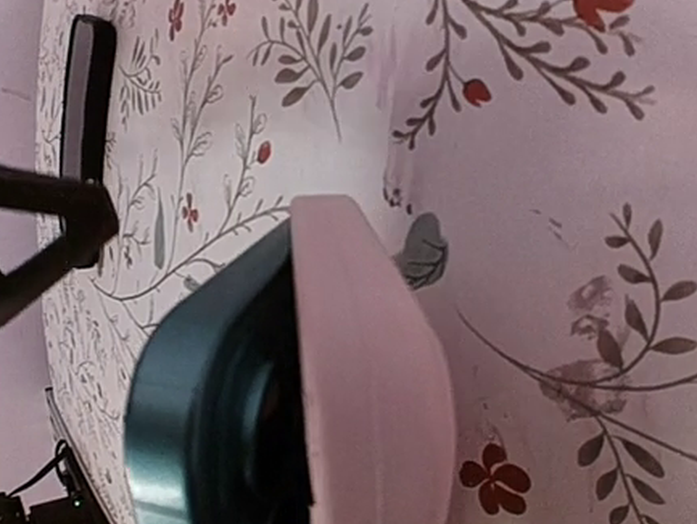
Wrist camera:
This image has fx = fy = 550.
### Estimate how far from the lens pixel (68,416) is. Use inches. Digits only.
20.2

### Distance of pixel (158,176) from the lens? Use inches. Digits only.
8.8

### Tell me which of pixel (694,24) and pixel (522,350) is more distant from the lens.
pixel (522,350)

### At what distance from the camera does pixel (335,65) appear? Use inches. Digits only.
5.0

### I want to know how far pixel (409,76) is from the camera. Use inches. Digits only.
4.3

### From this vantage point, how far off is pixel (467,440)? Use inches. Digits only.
4.3

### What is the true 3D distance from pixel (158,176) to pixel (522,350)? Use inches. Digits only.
7.0

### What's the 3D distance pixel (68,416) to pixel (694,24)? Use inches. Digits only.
23.6

